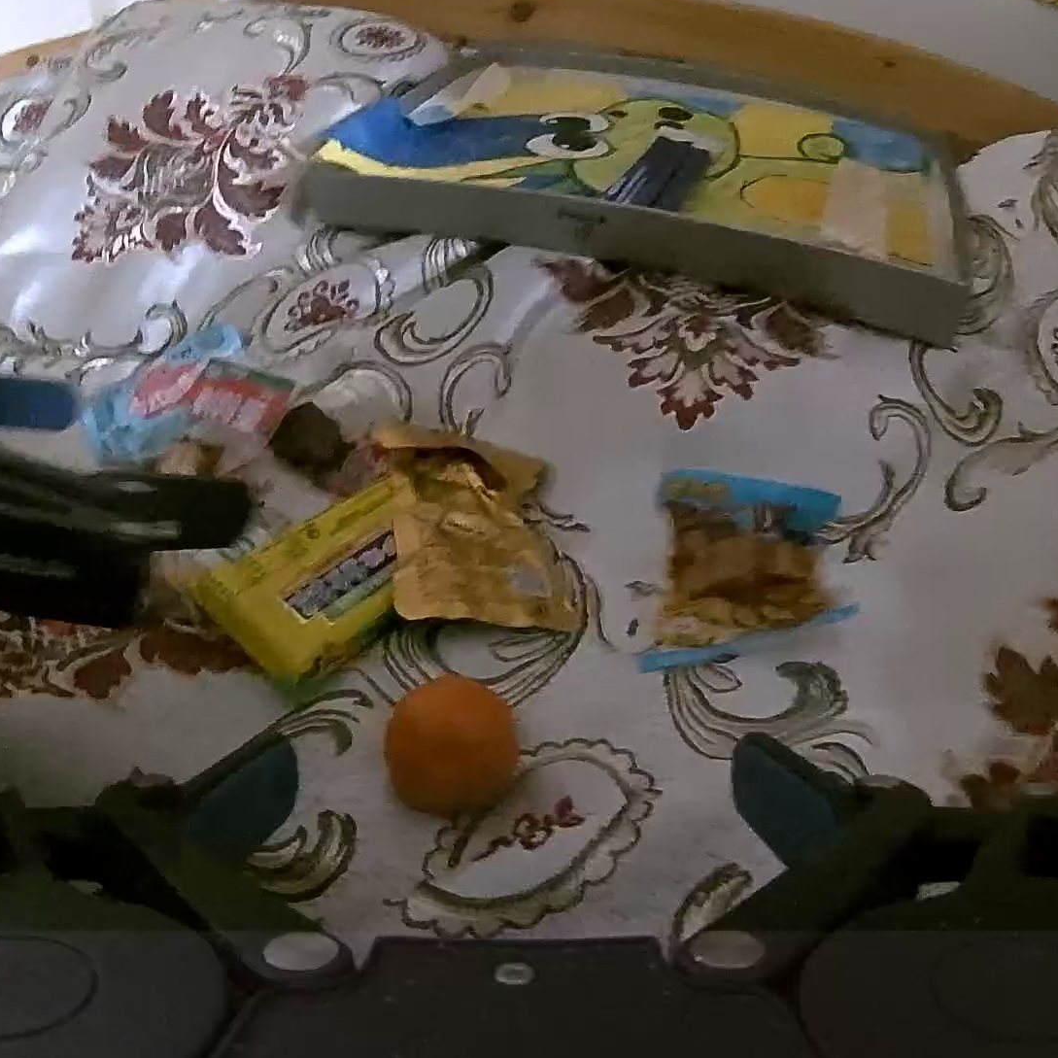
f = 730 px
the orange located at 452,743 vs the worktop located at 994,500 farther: worktop
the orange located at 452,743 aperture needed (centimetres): 3.7
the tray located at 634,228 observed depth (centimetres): 30.2
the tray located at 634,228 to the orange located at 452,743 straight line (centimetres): 24.3
